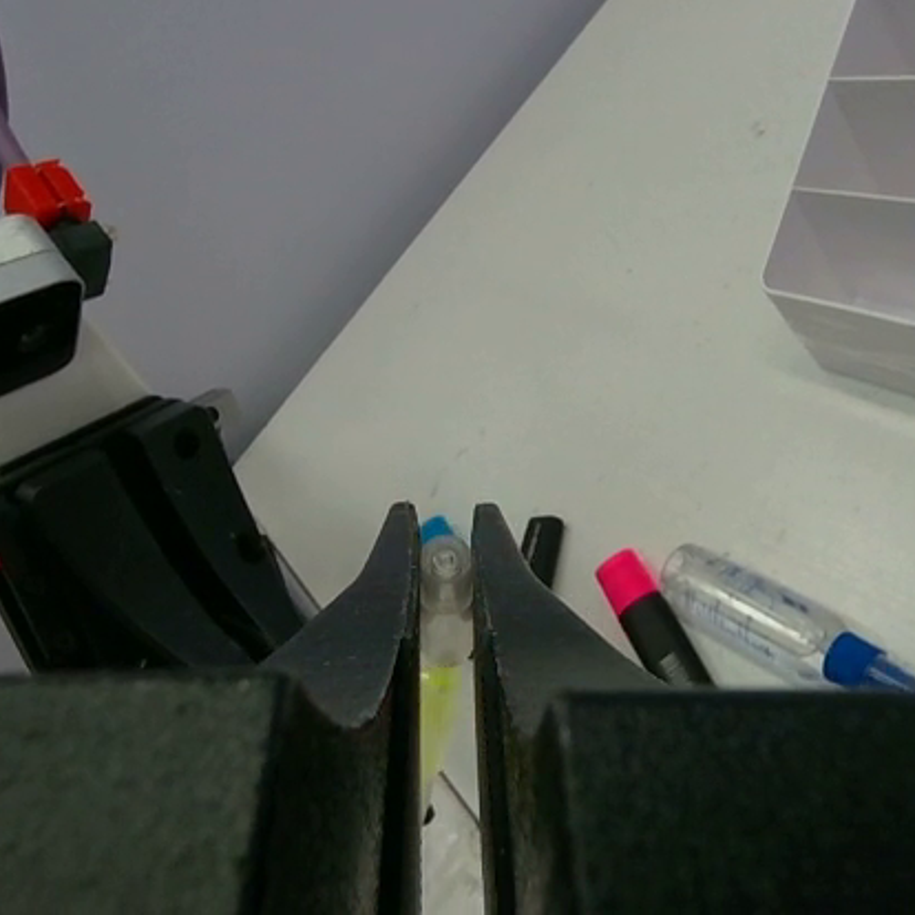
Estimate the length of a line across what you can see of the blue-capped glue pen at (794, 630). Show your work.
Real size ≈ 3.5 cm
Edge pixels: (774, 671), (809, 600)
Size in the image = √((809 - 774)² + (671 - 600)²) = 79 px
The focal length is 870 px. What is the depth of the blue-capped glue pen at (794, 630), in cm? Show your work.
Depth = focal length · real size / size in the image = 870 · 3.5 / 79 = 38.5 cm
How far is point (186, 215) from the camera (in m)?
0.77
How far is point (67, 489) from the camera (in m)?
0.21
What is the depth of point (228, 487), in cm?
23.4
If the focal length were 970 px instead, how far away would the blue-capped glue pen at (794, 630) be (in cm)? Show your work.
Depth = focal length · real size / size in the image = 970 · 3.5 / 79 = 43.0 cm
